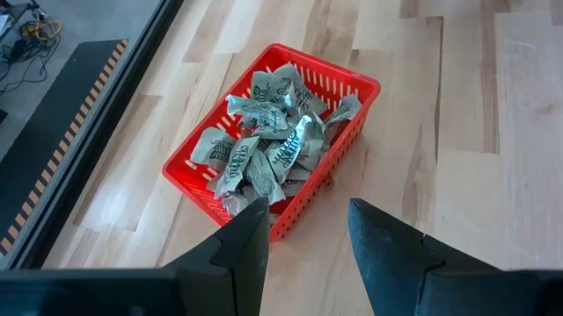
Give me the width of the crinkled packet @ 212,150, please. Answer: 1.1 inches
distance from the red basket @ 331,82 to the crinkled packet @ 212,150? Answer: 4.5 inches
